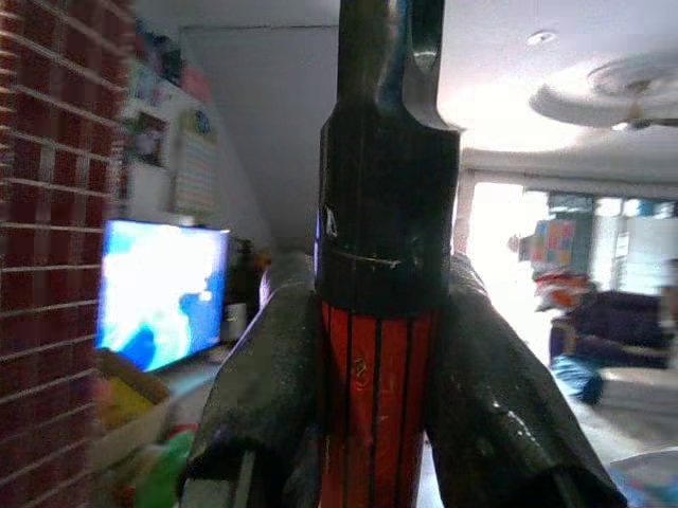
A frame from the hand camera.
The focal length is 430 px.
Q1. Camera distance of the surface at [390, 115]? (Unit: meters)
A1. 0.065 meters

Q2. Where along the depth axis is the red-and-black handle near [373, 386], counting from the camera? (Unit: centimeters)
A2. 6.9 centimeters

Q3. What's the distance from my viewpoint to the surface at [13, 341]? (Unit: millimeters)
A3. 467 millimeters

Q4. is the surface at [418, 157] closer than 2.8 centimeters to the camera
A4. no

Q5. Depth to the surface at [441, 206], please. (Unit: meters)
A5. 0.068 meters

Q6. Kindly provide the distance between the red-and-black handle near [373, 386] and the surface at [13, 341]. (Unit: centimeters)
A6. 54.8 centimeters

